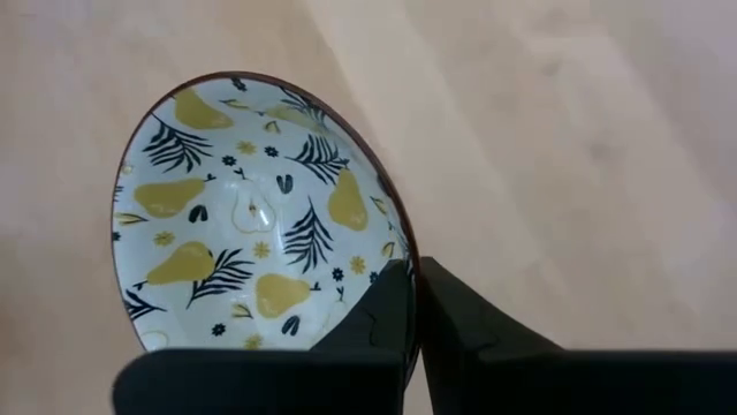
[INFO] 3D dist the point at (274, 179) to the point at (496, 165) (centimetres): 10.8
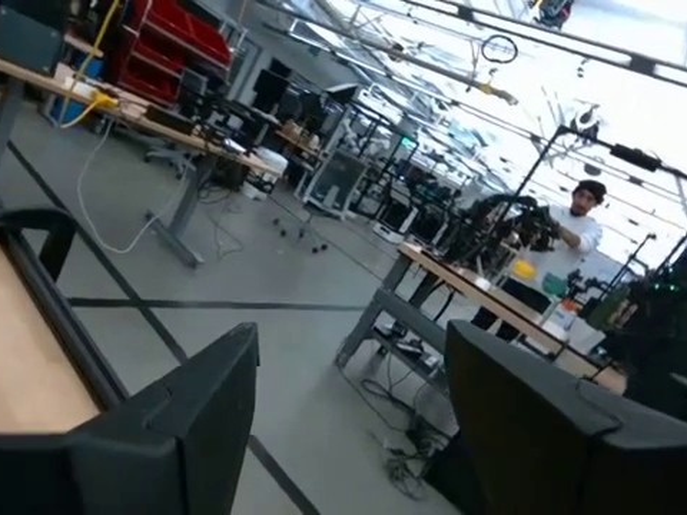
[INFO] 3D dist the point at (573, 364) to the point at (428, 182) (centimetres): 325.7
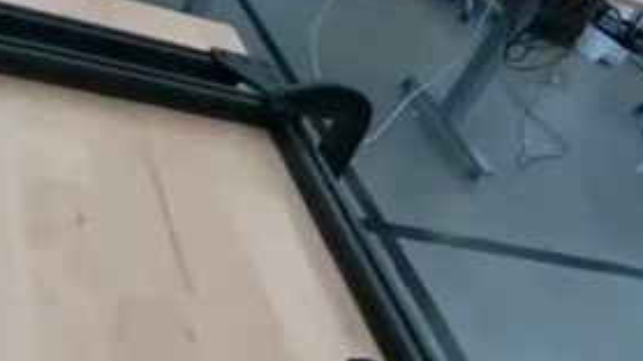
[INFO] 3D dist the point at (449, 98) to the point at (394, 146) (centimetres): 40.1
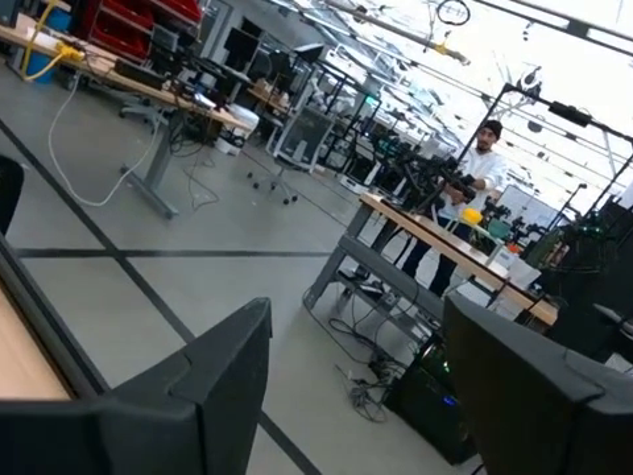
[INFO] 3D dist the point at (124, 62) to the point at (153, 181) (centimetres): 96.8
